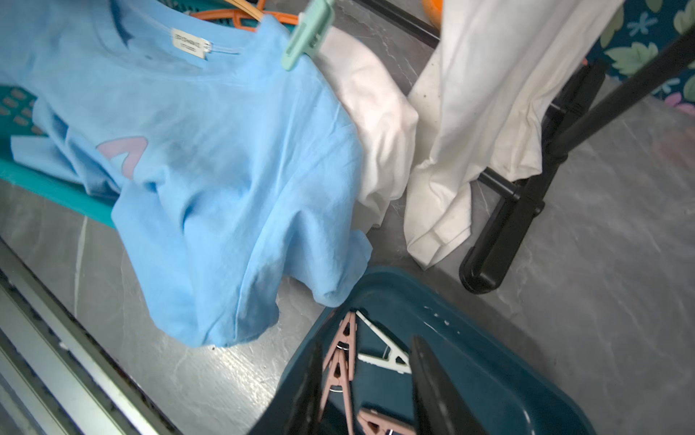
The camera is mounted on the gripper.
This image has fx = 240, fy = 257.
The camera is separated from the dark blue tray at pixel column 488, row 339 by 21.3 cm.
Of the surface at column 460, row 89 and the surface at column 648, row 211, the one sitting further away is the surface at column 648, row 211.
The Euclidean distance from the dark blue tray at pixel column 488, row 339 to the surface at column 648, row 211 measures 30.4 cm.
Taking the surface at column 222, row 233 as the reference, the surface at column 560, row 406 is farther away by 5.1 cm.
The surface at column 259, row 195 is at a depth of 16.6 cm.
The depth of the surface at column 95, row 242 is 29.5 cm.
